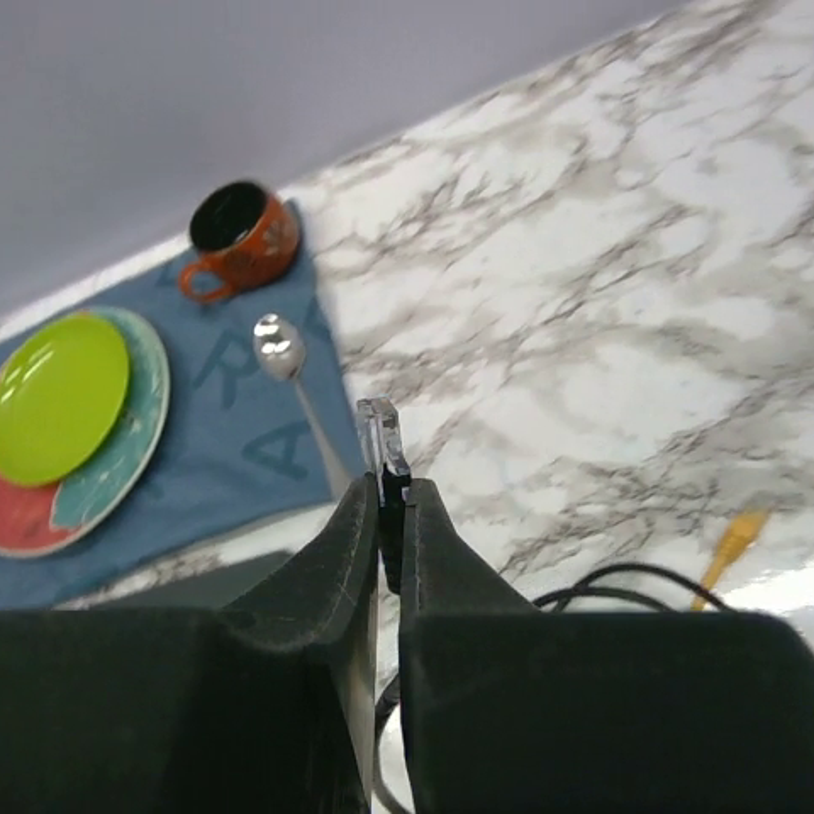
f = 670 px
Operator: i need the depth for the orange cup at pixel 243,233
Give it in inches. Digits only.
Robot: 21.8
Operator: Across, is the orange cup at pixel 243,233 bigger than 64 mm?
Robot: Yes
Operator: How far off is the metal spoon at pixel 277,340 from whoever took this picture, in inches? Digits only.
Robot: 20.0
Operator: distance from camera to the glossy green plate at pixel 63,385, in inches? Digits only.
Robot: 22.0
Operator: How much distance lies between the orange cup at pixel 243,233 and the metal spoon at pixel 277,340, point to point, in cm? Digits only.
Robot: 11.1
